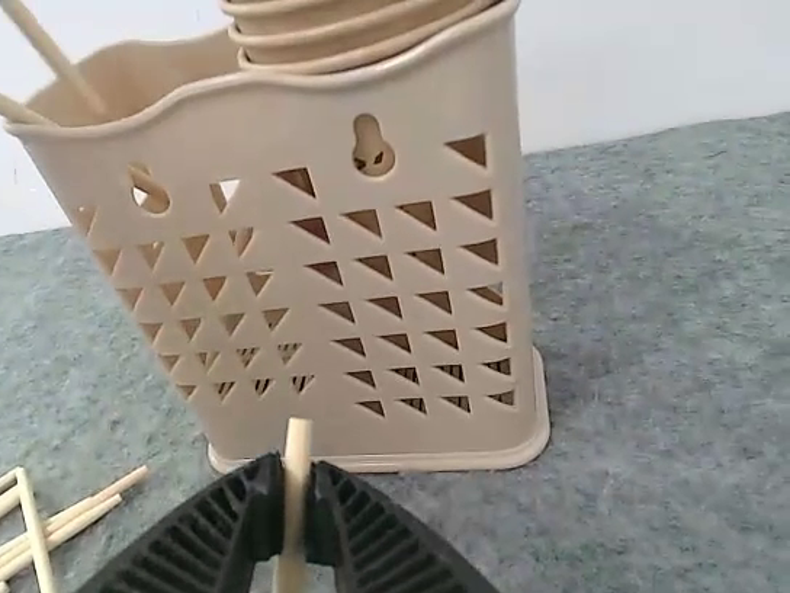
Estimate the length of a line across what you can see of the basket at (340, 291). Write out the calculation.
Physical size ≈ 13.2 cm
Edge pixels: (101, 265), (521, 233)
Apparent size = √((521 - 101)² + (265 - 233)²) = 421 px
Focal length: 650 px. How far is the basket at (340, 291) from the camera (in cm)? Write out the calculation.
Depth = focal length · physical size / apparent size = 650 · 13.2 / 421 = 20.4 cm
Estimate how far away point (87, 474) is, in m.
0.300
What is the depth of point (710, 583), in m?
0.194
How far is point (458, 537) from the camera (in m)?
0.227
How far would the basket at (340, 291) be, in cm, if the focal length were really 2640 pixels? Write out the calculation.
Depth = focal length · physical size / apparent size = 2640 · 13.2 / 421 = 82.8 cm
